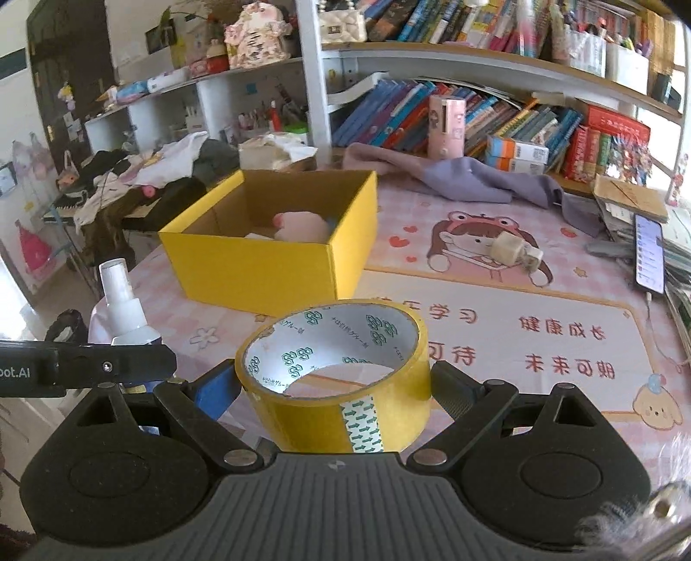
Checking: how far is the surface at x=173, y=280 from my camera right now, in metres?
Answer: Roughly 0.485 metres
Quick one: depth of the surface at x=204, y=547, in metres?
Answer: Roughly 0.033 metres
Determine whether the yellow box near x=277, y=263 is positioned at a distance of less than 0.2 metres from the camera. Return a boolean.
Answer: False
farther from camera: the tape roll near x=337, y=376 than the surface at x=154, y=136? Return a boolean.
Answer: False
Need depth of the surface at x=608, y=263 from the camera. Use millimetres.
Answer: Roughly 431 millimetres
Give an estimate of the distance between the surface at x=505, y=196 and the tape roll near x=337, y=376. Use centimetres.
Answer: Roughly 52.9 centimetres
